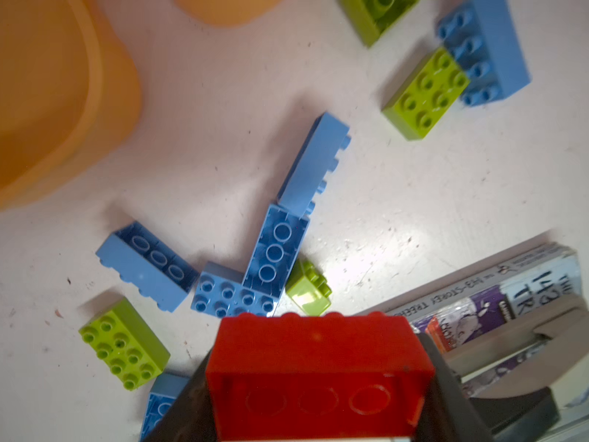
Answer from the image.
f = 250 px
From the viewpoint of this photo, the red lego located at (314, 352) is 0.076 meters away.
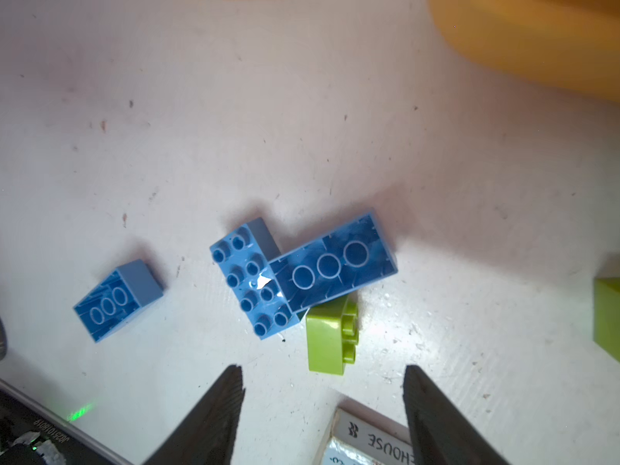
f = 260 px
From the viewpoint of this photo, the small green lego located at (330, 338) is 0.136 meters away.
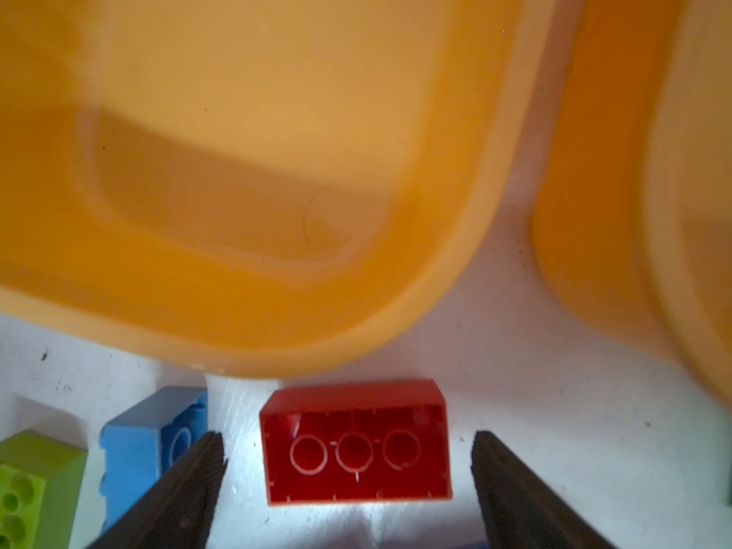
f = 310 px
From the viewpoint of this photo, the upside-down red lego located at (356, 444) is 0.104 meters away.
